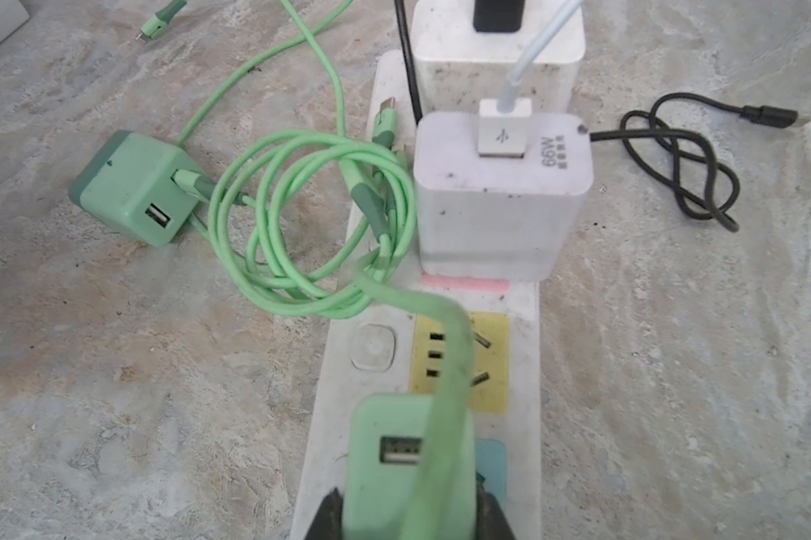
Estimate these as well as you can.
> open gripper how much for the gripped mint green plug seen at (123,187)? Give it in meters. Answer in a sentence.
The span of the gripped mint green plug seen at (123,187) from edge to edge is 0.049 meters.
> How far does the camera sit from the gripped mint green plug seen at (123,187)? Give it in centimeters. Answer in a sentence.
From the lens, the gripped mint green plug seen at (123,187) is about 18.9 centimeters away.
